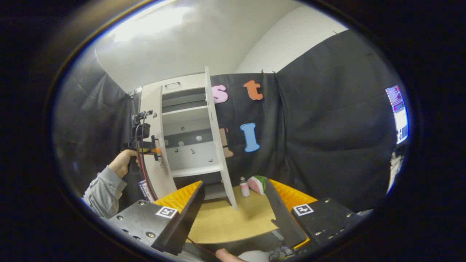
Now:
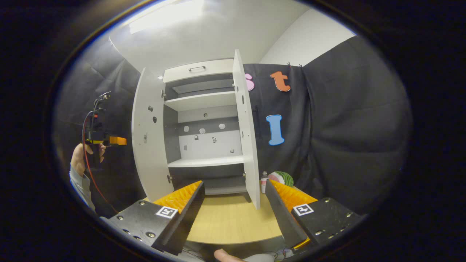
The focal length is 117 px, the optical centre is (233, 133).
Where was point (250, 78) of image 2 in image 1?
[224, 90]
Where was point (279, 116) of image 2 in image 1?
[252, 124]
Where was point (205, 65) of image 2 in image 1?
[180, 81]
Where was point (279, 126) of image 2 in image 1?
[254, 133]
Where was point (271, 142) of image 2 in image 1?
[246, 149]
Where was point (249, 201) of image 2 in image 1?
[231, 204]
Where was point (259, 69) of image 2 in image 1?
[233, 79]
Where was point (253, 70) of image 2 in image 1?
[227, 80]
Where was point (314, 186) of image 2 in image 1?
[297, 186]
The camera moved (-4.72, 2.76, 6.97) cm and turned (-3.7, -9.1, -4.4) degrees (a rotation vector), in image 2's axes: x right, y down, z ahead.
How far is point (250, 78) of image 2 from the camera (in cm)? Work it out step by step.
Match in image 1: (224, 90)
Lens distortion: too large to triangulate
Estimated depth ≈ 105.0 cm
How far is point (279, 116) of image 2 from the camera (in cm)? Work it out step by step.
Match in image 1: (252, 124)
Lens distortion: small
Corrected for the turn = (252, 124) rotated by (3.7, 9.1, 4.4) degrees = (273, 118)
Shift in x = 273 − 279 = -6 px, too small to triangulate
Estimated depth ≈ 103.7 cm
